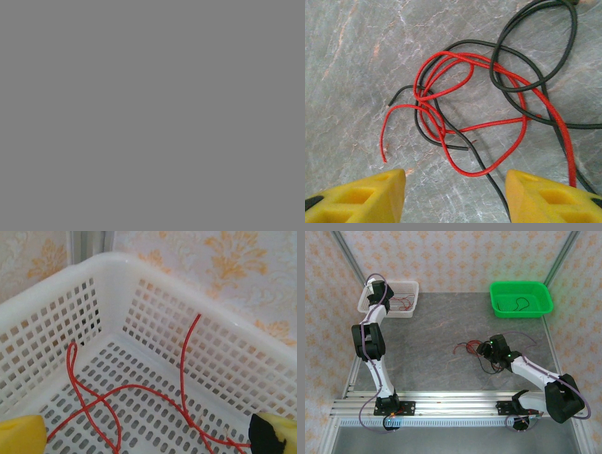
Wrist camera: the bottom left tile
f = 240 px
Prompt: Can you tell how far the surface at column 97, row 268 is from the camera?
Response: about 25.1 centimetres

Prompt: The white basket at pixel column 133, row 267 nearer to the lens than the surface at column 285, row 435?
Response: no

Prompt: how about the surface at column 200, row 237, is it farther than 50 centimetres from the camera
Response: no

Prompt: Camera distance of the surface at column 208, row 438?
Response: about 26.0 centimetres

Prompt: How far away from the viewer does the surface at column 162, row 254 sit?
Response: about 25.4 centimetres

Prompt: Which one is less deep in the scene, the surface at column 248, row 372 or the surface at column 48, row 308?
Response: the surface at column 48, row 308

